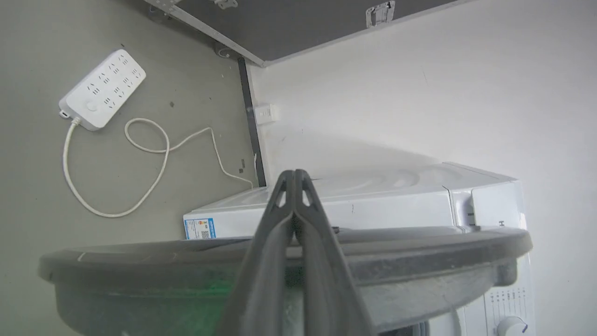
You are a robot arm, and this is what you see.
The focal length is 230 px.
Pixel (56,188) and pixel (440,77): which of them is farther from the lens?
pixel (440,77)

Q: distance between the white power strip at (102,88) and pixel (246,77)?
around 78.5 centimeters

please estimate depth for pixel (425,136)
around 97.1 centimeters

